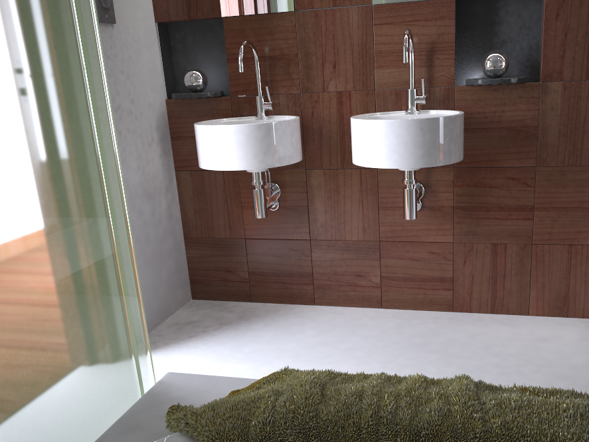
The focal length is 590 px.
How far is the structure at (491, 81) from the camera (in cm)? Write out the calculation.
Edge pixels: (465, 82), (525, 80)
True size: about 23.1 cm
Apparent size = sqrt((525 - 465)^2 + (82 - 80)^2) = 60 px
Depth = focal length * true size / apparent size = 590 * 23.1 / 60 = 227.2 cm
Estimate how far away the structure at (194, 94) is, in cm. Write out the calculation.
Edge pixels: (171, 96), (223, 94)
True size: about 22.6 cm
Apparent size = sqrt((223 - 171)^2 + (96 - 94)^2) = 52 px
Depth = focal length * true size / apparent size = 590 * 22.6 / 52 = 256.4 cm
